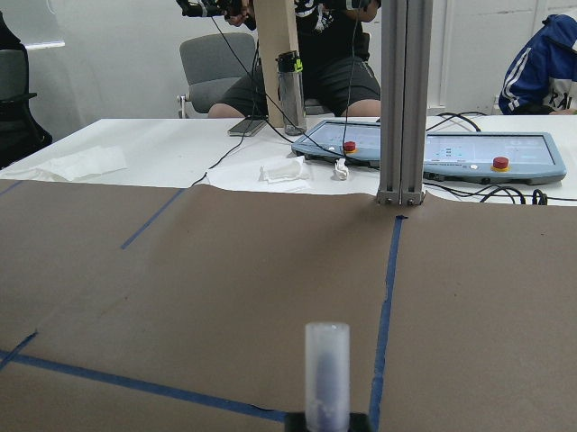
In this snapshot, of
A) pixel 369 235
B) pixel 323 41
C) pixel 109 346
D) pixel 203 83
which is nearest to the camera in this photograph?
pixel 109 346

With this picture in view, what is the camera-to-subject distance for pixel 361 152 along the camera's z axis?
1.019 metres

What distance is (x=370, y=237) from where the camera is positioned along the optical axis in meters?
0.590

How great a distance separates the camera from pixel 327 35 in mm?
1496

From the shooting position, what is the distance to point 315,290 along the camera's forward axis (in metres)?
0.508

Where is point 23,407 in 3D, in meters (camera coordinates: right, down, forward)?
(-0.262, 0.191, 0.409)

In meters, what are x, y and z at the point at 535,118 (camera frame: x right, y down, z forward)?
(0.679, -0.267, 1.151)

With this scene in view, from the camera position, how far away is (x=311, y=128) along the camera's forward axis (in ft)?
3.951

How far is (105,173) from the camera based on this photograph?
3.790 feet

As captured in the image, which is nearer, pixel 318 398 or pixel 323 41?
pixel 318 398

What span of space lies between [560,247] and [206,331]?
44.9cm

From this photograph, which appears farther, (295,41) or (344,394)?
(295,41)

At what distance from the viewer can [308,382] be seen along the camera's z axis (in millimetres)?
141

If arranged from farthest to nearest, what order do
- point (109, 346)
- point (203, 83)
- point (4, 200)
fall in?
point (203, 83)
point (4, 200)
point (109, 346)

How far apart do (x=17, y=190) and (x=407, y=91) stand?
2.624 feet

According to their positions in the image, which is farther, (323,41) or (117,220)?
(323,41)

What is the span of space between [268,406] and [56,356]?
25.4 centimetres

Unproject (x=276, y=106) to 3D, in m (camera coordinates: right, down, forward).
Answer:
(-0.038, -0.311, 1.200)

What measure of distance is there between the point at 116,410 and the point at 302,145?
0.822m

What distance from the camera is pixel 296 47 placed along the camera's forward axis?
3.986 feet

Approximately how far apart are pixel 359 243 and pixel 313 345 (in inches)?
17.61

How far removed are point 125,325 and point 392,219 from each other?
0.391m

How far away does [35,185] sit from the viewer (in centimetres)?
87.8
